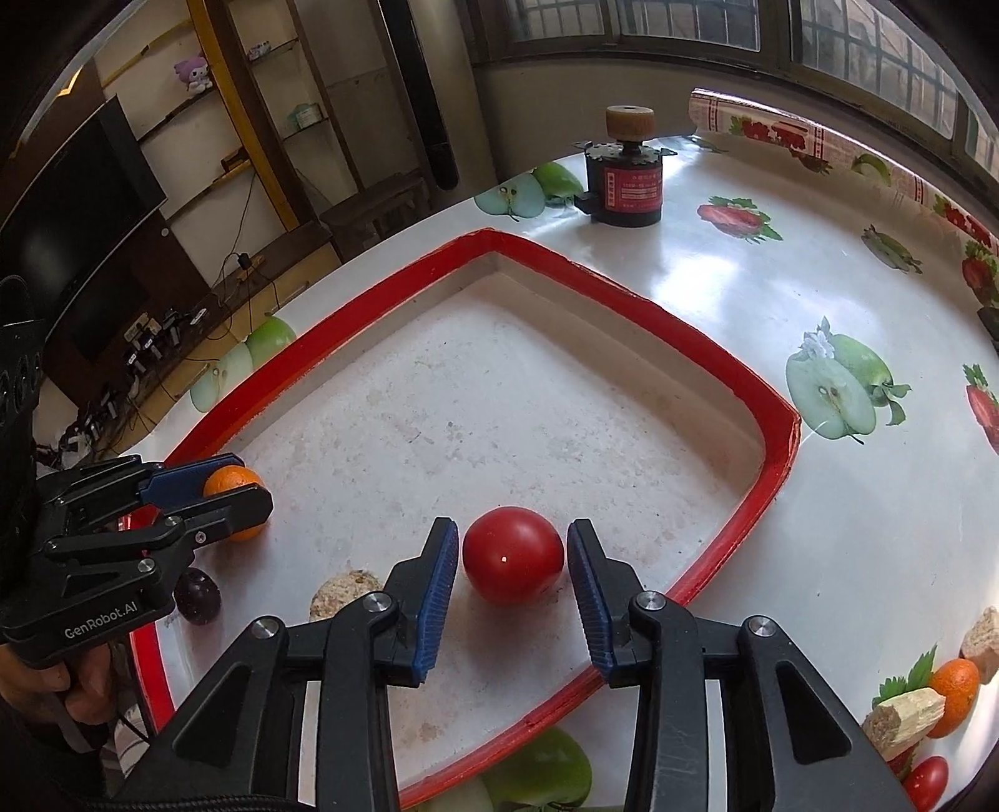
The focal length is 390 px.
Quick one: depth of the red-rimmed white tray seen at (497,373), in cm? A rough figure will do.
about 18 centimeters

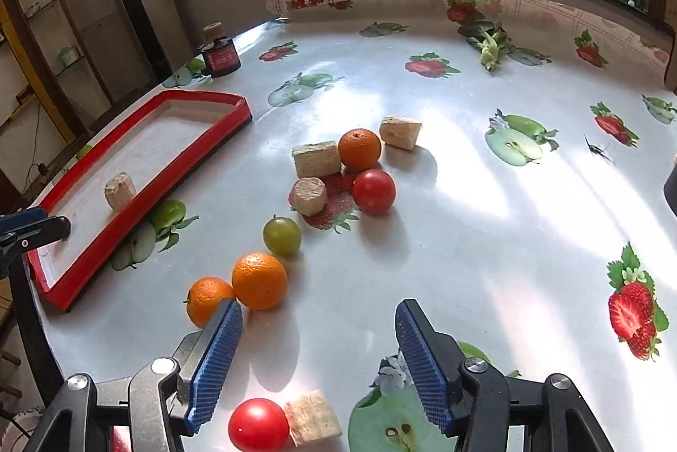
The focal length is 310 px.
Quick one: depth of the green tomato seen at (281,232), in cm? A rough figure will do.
about 21 centimeters

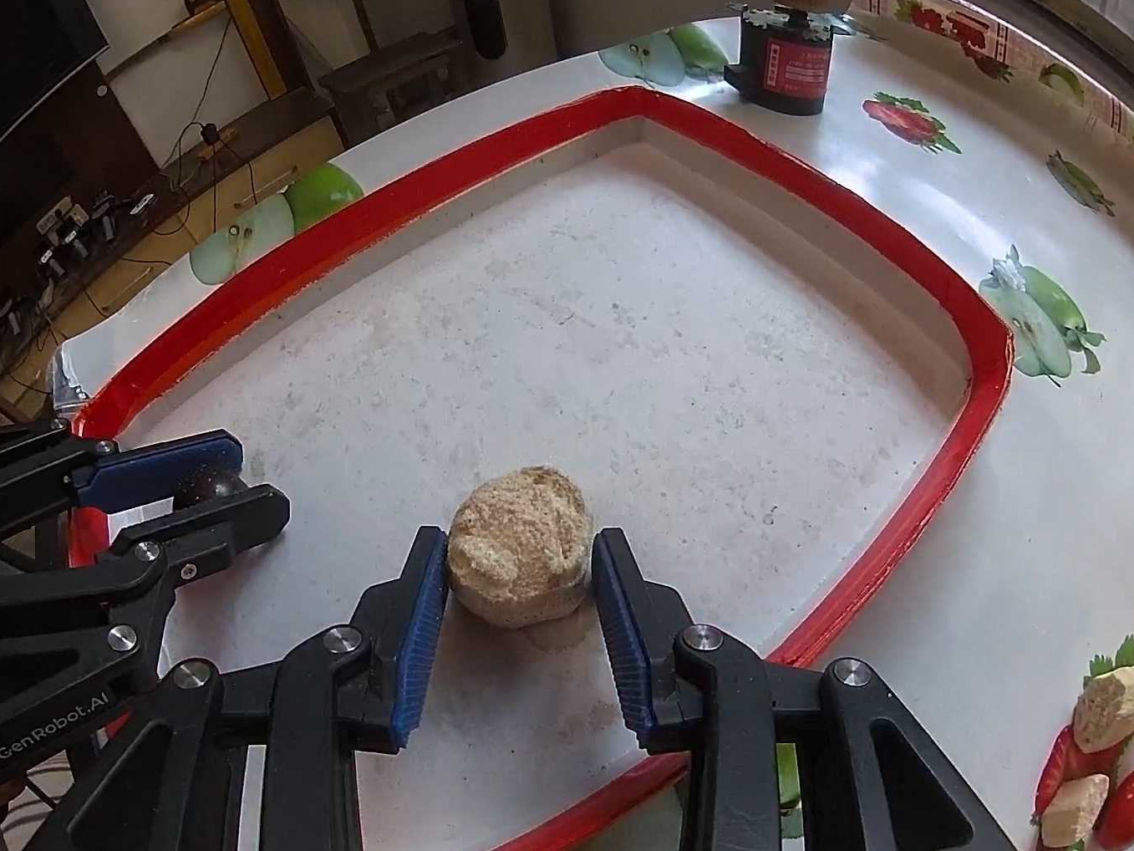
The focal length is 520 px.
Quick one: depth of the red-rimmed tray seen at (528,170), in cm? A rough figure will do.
about 22 centimeters

